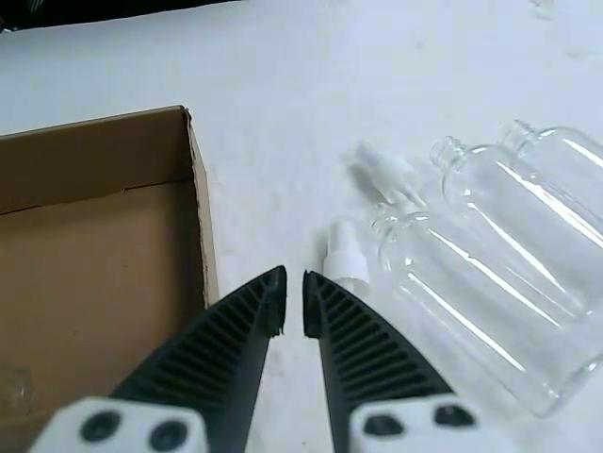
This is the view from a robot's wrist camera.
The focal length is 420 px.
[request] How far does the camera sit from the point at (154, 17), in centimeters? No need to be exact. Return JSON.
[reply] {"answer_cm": 41}
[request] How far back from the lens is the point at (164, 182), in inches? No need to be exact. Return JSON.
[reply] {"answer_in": 11}
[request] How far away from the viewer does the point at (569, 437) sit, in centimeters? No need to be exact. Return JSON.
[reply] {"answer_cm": 19}
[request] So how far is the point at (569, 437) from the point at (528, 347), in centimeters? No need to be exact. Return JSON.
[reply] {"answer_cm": 4}
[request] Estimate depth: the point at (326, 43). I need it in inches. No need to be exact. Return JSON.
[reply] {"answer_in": 15}
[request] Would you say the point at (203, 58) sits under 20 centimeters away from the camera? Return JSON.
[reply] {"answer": false}
